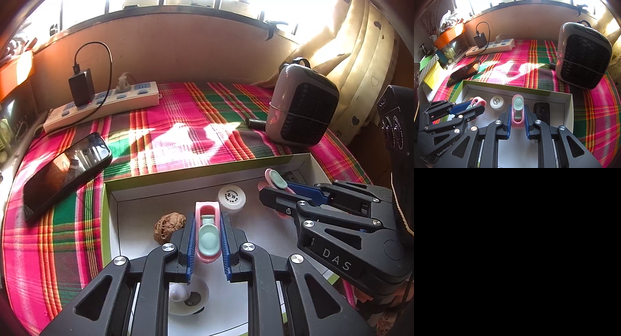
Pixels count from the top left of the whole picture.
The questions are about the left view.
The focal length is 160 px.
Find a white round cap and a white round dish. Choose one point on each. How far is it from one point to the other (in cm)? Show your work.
White round cap: pixel (232, 198), depth ~ 14.3 cm
White round dish: pixel (188, 297), depth ~ 8.6 cm
Offset in the image plane ~ 7.3 cm
Depth offset = 14.3 - 8.6 = 5.7 cm
Distance = sqrt(offset in the image plane**2 + depth offset**2) = sqrt(7.3**2 + 5.7**2) = 9.3 cm
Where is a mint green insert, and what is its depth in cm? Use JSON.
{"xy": [207, 234], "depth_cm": 10.1}
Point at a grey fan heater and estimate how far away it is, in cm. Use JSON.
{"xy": [303, 103], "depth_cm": 17.4}
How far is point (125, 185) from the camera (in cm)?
12.7
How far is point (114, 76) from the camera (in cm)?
30.0
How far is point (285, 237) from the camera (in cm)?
14.4
